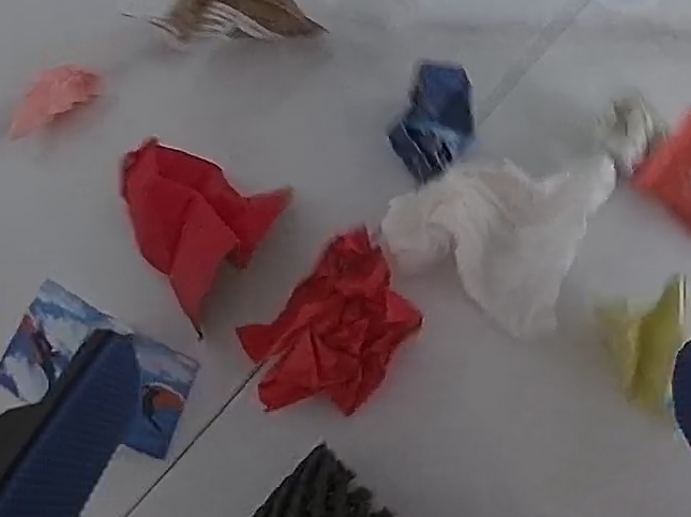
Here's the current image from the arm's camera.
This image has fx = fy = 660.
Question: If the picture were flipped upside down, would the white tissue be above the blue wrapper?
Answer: yes

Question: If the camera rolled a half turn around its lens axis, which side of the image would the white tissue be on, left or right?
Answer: left

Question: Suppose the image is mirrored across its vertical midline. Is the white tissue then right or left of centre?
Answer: left

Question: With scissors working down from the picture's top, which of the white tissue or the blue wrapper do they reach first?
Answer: the blue wrapper

